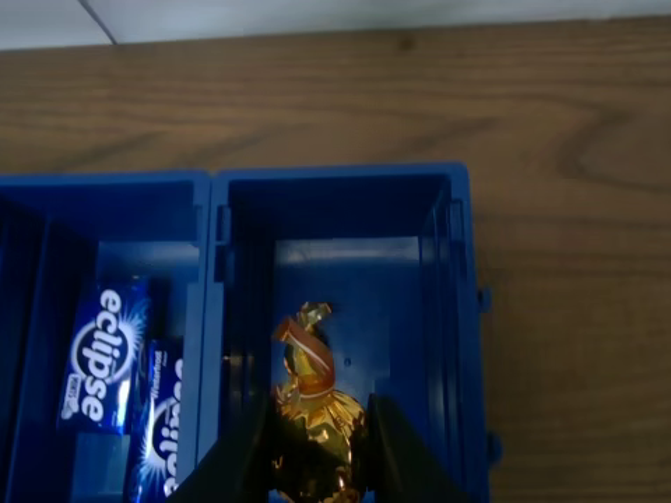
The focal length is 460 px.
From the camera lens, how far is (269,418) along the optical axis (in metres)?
0.079

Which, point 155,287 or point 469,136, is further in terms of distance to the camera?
point 469,136

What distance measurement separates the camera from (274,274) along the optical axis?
253 mm

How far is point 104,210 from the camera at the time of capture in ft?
0.699

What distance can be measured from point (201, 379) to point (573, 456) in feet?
0.618

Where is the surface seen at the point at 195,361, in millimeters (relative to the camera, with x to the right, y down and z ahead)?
(-51, 40, 165)

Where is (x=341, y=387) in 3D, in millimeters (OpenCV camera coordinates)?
(3, 71, 239)

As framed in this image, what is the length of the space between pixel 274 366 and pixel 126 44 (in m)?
0.229

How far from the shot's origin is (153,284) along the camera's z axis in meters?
0.239

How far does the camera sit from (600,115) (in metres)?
0.274

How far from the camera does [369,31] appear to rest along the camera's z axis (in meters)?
0.293

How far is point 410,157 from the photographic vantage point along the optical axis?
271 millimetres

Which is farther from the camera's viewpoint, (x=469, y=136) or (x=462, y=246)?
(x=469, y=136)

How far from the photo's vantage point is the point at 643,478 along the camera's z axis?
0.738 feet

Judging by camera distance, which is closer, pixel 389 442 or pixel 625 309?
pixel 389 442

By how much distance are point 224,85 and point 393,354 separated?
0.193 m

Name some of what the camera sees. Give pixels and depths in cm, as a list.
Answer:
- tray [333,189]: 19.3 cm

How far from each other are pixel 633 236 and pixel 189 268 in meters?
0.248
